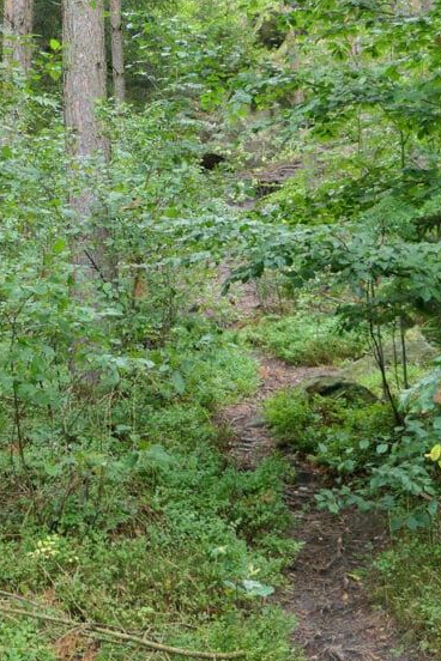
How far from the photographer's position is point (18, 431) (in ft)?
16.8

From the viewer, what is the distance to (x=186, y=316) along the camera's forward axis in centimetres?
635

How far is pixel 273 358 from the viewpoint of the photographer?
34.5 feet

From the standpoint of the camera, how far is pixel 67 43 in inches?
290

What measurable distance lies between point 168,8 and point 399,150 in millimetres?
10786

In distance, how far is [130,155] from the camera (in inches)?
288

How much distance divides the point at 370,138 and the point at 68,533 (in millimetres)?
4668

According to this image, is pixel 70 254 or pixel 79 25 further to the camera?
pixel 79 25

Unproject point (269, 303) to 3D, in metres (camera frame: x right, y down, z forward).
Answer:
(0.83, -0.48, 12.73)

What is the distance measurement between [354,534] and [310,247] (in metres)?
2.34

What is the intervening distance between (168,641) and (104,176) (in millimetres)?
3787

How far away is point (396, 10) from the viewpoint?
6298 mm

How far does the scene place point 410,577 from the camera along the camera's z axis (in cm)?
510

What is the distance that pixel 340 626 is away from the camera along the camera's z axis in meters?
4.97

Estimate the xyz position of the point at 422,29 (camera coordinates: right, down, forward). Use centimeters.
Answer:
(146, -217, 510)

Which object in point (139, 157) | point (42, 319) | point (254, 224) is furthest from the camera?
point (139, 157)

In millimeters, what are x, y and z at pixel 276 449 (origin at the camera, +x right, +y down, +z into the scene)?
(538, 1115, 7247)

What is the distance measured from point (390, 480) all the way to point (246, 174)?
32.5ft

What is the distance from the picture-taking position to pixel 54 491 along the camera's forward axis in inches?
201

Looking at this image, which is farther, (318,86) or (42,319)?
(318,86)

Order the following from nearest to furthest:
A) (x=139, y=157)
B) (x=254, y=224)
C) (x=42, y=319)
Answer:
(x=42, y=319) → (x=254, y=224) → (x=139, y=157)

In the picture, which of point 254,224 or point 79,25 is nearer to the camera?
point 254,224

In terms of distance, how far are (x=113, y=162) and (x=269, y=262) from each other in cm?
272
